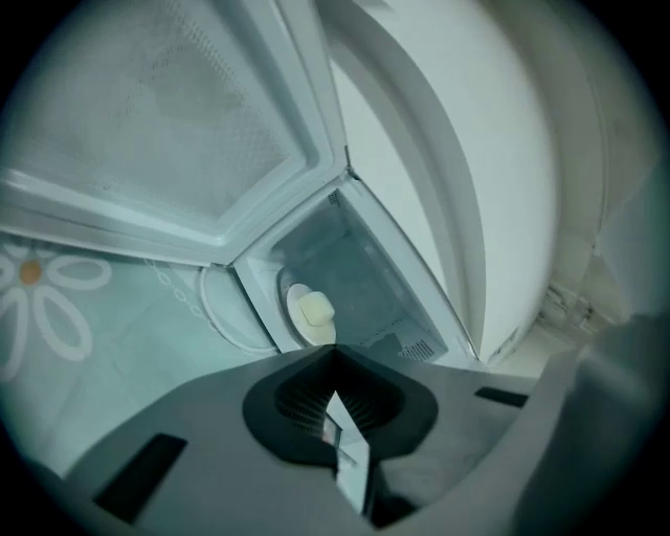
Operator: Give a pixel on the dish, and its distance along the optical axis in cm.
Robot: (296, 309), 25.1 centimetres
